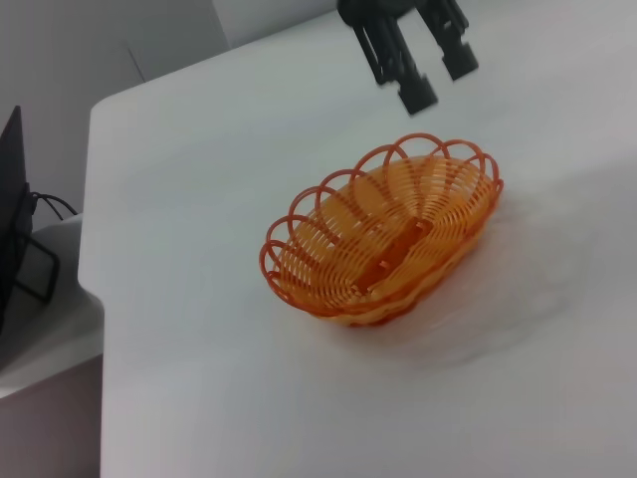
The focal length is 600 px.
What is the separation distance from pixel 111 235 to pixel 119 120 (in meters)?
0.263

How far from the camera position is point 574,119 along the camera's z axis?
0.475 m

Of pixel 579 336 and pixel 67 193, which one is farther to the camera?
pixel 67 193

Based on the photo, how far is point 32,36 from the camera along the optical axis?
1.111 m

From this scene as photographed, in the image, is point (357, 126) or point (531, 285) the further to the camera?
point (357, 126)

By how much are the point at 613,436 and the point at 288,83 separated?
1.723 feet

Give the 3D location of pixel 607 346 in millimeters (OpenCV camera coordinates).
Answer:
(145, 54, 313)

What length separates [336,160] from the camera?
1.743 feet

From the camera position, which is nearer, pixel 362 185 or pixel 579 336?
pixel 579 336

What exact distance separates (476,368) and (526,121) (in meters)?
0.249

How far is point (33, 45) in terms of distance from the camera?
3.677 feet

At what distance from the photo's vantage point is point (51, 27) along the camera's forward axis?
3.642 ft

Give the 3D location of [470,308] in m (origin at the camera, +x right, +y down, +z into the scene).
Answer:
(0.086, 0.040, 0.358)

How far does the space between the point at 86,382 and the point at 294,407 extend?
512 mm

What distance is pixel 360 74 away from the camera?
655 millimetres

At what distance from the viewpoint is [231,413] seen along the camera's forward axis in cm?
34.8

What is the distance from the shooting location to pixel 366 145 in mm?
536

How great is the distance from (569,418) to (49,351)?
67.1 cm

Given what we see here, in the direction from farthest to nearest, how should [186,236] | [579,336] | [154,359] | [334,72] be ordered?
[334,72]
[186,236]
[154,359]
[579,336]

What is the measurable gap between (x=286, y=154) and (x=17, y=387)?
1.512ft

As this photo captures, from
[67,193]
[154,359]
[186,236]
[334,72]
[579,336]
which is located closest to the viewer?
[579,336]

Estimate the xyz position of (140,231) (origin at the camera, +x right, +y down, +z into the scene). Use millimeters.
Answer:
(-163, -8, 534)

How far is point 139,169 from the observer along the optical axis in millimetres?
631
